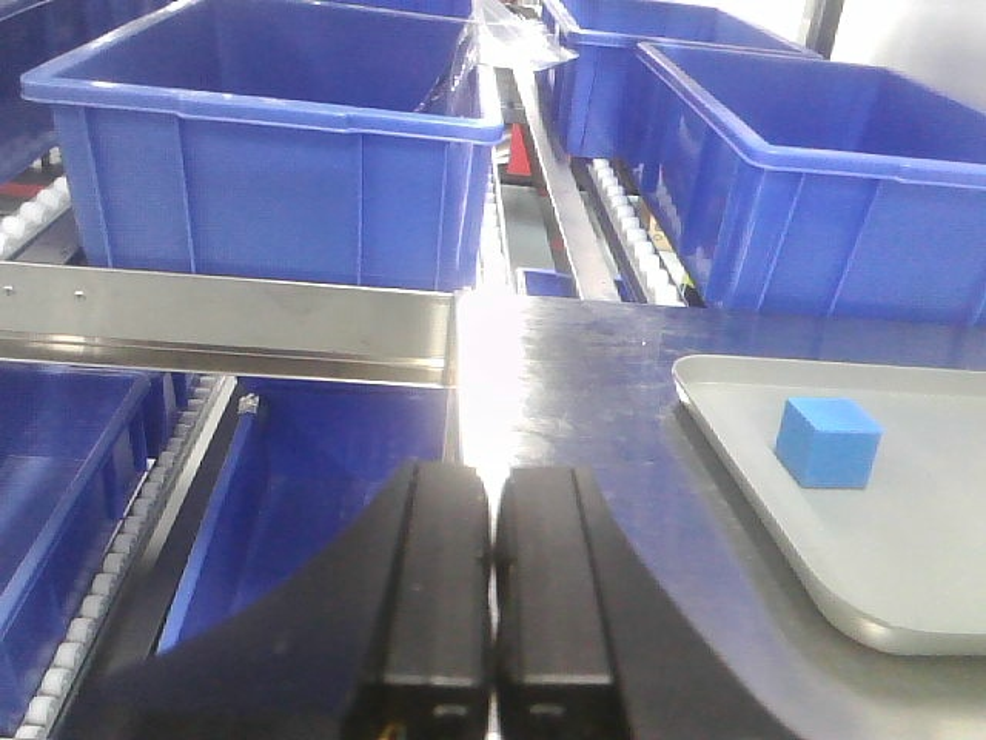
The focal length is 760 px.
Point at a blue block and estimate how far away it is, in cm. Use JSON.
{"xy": [826, 438], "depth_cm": 37.8}
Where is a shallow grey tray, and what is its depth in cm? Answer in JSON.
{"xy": [888, 555], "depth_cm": 34.6}
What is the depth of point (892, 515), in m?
0.376
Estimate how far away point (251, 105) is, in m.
0.544
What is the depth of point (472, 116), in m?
0.685
